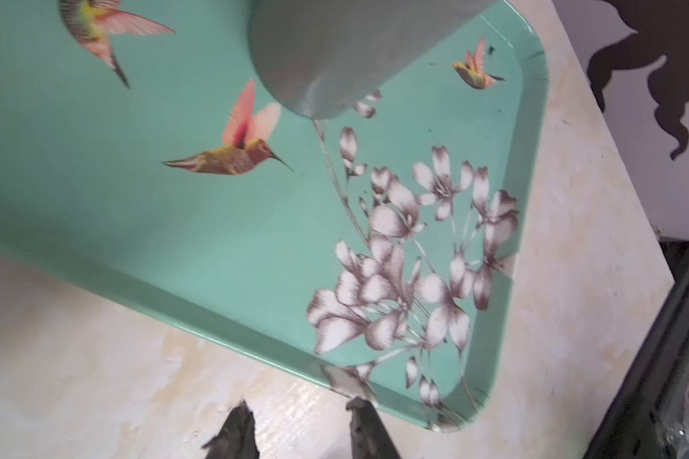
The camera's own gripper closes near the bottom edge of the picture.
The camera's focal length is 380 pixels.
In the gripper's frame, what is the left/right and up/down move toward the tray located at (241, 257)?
2.8 cm to the left, 2.3 cm down
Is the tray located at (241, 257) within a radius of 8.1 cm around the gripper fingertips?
no
